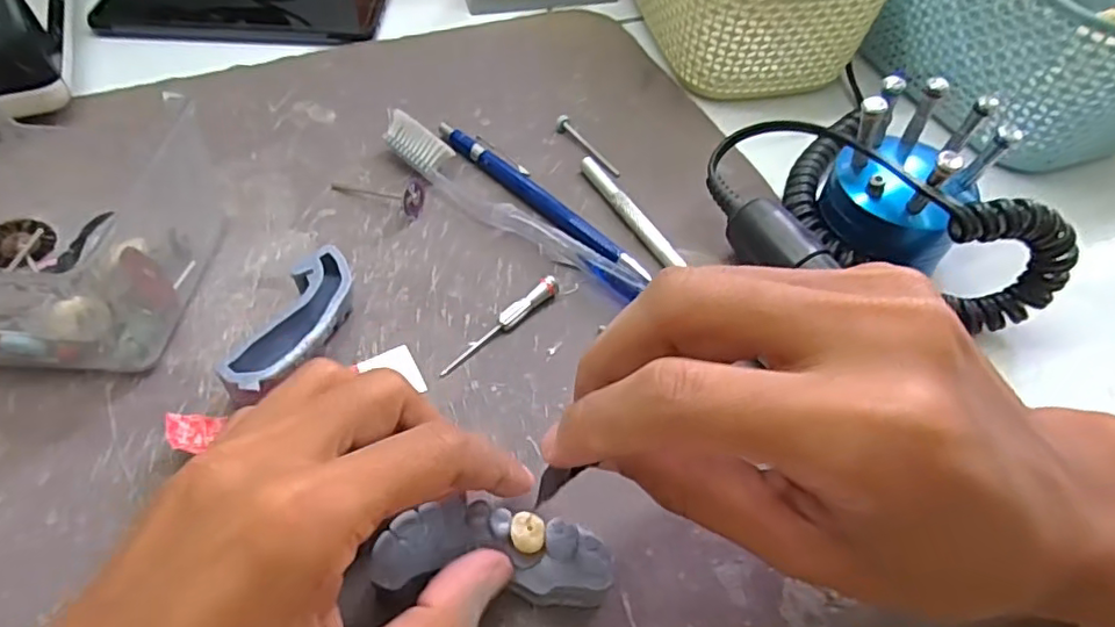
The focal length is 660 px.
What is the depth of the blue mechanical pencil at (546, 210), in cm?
30.5
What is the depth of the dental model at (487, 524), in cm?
19.7
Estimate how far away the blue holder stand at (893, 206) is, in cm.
28.0
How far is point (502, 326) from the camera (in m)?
0.257
